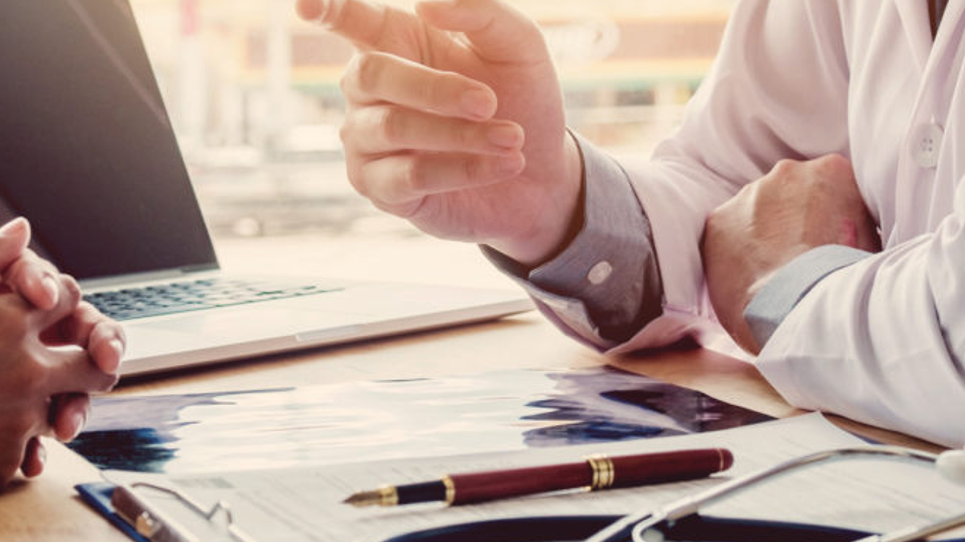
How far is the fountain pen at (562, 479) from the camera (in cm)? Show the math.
Edges: (344, 501), (734, 459)
Physical span across the view ≈ 17.5 cm
Span in pixels = √((734 − 344)² + (501 − 459)²) = 392 px
Focal length ≈ 1470 px
Depth = focal length × physical span ÷ span in pixels = 1470 × 17.5 ÷ 392 = 65.6 cm
